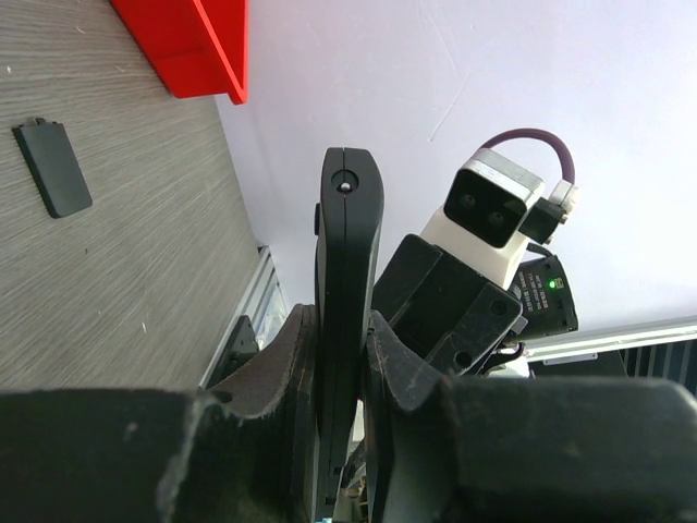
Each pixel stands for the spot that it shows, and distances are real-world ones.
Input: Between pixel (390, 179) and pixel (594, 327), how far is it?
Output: Looks like 51.0 centimeters.
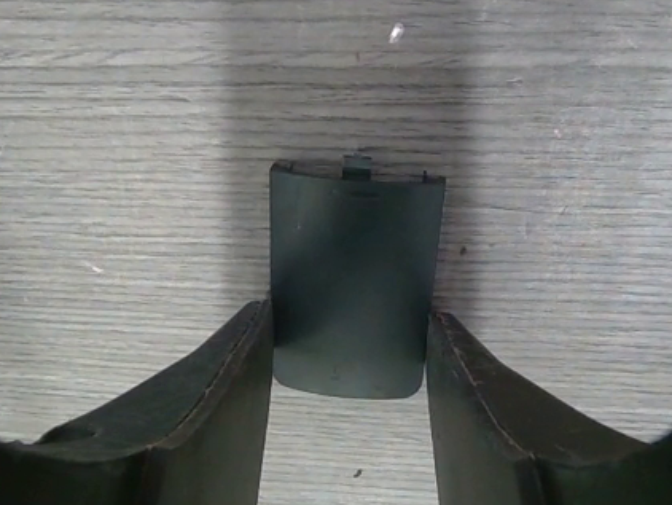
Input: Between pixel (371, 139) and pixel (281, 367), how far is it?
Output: Looks like 6.0 centimeters.
